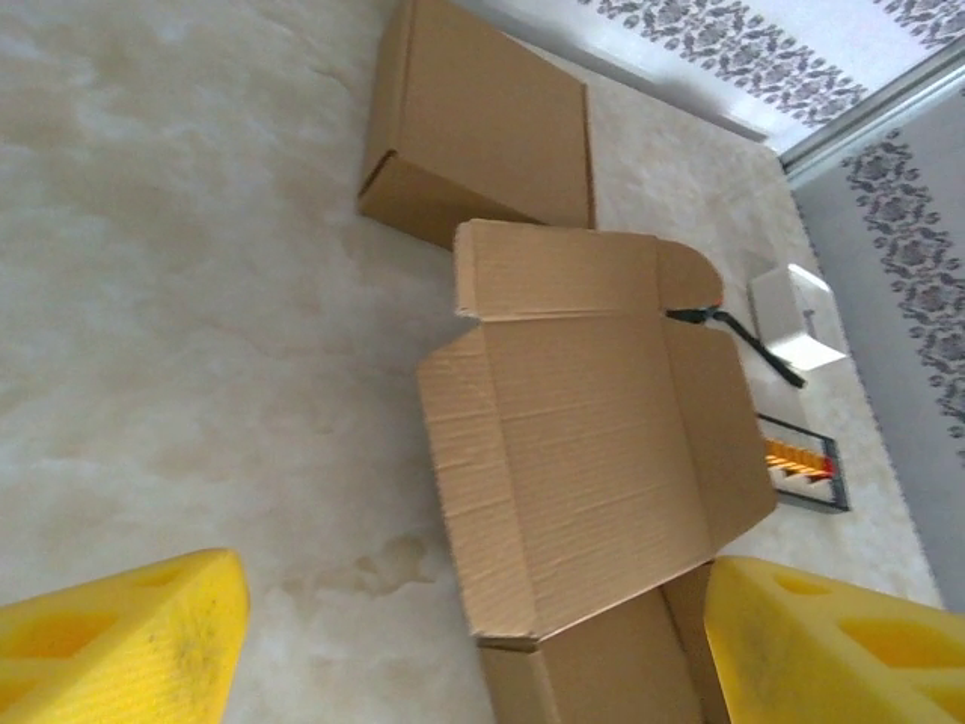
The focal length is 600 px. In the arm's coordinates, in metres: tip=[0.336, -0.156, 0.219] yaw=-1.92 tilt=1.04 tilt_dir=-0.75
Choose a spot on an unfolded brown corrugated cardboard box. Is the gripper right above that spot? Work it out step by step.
Unfolded brown corrugated cardboard box: at (581, 454)
Spot straight below the gripper: (204, 627)
Gap right in the picture ≈ 0.155 m
Gap up in the picture ≈ 0.086 m
Picture right, in the arm's axes = (cos(yaw), sin(yaw)) = (cos(-1.92), sin(-1.92)) = (-0.342, -0.940)
Picture up, in the arm's axes = (-sin(yaw), cos(yaw)) = (0.940, -0.342)
Move = gap right × picture right + gap up × picture up = 0.155 × (-0.342, -0.940) + 0.086 × (0.940, -0.342) = (0.028, -0.175) m
Goal = tip + move = (0.336, -0.156) + (0.028, -0.175) = (0.364, -0.331) m
Length of the move = √(0.028² + (-0.175)²) = 0.177 m
Lined up (within 0.02 m)? 0.177 ≥ 0.02, so no
